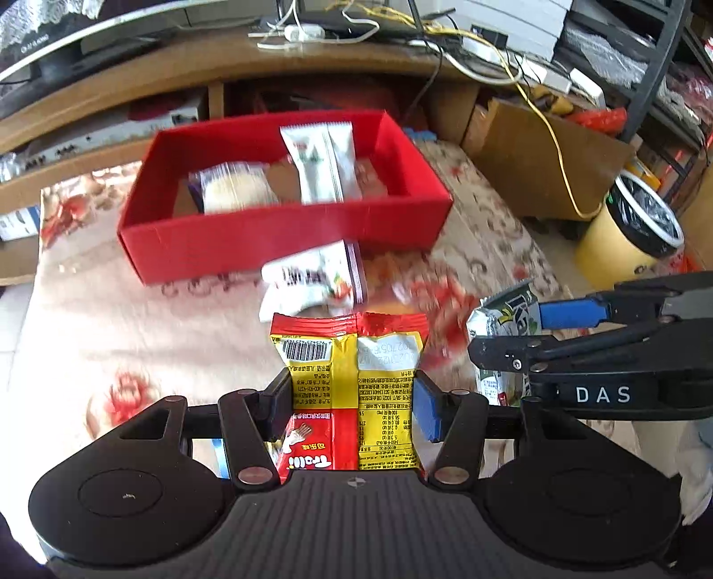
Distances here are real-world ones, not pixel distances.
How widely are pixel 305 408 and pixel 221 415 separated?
53mm

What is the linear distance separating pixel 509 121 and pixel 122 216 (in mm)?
528

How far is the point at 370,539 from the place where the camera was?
0.145ft

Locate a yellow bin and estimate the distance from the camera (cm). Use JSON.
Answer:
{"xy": [632, 235], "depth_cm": 56.6}

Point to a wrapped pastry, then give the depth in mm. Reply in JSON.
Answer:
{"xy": [235, 191], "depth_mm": 263}

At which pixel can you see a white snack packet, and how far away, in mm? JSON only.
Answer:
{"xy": [311, 280], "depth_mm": 263}

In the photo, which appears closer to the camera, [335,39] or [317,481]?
[317,481]

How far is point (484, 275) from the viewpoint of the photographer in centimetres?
32.1

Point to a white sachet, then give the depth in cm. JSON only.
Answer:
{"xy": [321, 164], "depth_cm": 29.6}

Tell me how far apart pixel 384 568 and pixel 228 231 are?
0.243 metres

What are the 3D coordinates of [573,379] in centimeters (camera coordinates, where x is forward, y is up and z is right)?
(8.9, -2.5, 7.0)

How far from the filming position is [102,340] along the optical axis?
0.219 m

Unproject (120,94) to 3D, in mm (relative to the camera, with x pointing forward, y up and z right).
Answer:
(253, 236, -270)

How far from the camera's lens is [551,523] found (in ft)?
0.136

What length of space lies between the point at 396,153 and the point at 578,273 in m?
0.668

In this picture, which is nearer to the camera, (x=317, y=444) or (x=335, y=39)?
(x=317, y=444)

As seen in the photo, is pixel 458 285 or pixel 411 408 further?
pixel 458 285

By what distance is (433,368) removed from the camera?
256 mm

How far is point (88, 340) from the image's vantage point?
0.216 m

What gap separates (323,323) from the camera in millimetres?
154

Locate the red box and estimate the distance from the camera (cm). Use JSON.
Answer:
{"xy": [285, 240], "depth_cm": 26.4}

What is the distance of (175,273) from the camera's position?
25.7cm
